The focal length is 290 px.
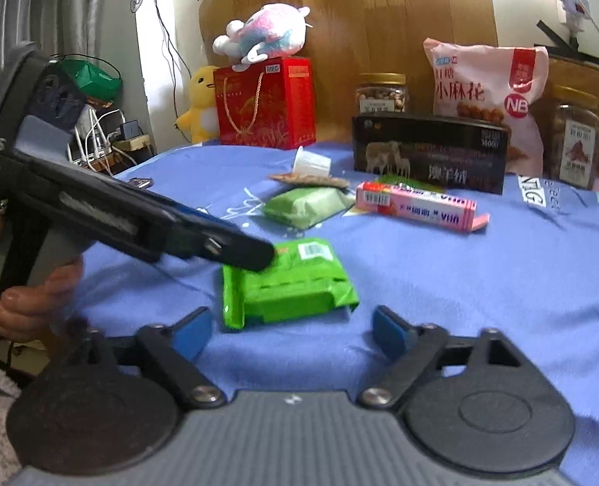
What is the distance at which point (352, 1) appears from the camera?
440mm

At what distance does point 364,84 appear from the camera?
1.504ft

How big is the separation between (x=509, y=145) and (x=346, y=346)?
0.427m

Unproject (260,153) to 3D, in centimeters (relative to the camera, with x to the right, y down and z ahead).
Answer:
(-7.6, -17.5, 54.3)

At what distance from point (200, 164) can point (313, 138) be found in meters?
0.259

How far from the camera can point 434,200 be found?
24.1 cm

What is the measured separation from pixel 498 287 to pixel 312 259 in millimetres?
133

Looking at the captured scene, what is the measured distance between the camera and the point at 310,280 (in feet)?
0.554

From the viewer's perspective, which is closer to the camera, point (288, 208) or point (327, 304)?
point (327, 304)

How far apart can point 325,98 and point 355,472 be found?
67.1 cm

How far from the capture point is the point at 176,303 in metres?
0.188

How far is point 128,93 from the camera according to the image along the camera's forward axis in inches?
29.95

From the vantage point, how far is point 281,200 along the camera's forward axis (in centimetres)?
27.3

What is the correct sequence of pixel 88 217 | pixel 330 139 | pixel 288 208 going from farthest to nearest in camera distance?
pixel 330 139 > pixel 288 208 > pixel 88 217

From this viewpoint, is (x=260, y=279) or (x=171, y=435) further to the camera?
(x=260, y=279)

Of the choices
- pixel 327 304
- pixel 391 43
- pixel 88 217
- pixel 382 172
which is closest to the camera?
pixel 88 217

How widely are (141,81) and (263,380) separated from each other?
95.0 centimetres

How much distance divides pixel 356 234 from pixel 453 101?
1.157ft

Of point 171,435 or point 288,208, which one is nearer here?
point 171,435

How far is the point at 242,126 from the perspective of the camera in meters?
0.599

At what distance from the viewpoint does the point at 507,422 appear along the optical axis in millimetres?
37

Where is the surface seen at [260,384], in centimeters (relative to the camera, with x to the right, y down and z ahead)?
(-1.9, 6.9, 12.9)

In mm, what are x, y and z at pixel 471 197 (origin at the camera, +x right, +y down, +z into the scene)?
(191, -50, 277)
